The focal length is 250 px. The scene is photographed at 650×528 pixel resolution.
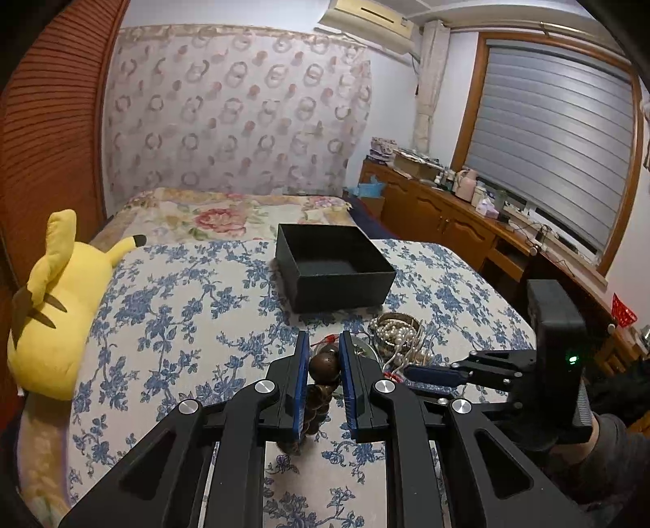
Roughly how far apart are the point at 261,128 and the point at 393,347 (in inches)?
82.06

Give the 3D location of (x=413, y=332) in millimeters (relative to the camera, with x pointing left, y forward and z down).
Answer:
(-106, 281, 67)

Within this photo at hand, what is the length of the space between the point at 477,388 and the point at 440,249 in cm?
38.4

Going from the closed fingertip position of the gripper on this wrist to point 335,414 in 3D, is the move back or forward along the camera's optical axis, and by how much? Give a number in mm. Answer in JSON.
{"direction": "forward", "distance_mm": 69}

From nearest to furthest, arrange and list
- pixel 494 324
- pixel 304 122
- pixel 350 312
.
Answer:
pixel 350 312 < pixel 494 324 < pixel 304 122

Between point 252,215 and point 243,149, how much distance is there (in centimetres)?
102.2

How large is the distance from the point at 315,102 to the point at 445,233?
4.972ft

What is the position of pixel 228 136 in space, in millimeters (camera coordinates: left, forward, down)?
(781, 1694, -1140)

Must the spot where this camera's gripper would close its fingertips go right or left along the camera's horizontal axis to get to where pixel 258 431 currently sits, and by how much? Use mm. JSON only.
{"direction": "left", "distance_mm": 20}

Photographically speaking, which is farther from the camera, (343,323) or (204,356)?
(343,323)

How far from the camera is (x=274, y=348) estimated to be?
24.8 centimetres

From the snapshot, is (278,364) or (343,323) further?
(343,323)

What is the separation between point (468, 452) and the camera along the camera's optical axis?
0.045 m

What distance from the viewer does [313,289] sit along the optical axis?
0.277m

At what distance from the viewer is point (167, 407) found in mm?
164

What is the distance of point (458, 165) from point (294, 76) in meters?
1.583

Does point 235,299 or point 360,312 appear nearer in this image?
point 235,299

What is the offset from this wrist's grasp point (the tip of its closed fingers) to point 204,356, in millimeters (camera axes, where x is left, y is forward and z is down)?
(118, 88, 44)

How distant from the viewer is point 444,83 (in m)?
1.618

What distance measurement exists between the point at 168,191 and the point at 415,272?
135.2 centimetres

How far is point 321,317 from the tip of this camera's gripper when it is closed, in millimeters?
169

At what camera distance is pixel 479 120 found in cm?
150.0

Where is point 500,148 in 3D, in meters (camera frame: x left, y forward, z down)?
(-1.379, 1.405, -1.008)

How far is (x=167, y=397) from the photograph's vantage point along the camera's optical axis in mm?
170

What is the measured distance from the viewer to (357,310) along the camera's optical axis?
32.4cm

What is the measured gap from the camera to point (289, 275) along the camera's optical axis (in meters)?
0.303

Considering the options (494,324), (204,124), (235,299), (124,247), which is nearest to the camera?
(235,299)
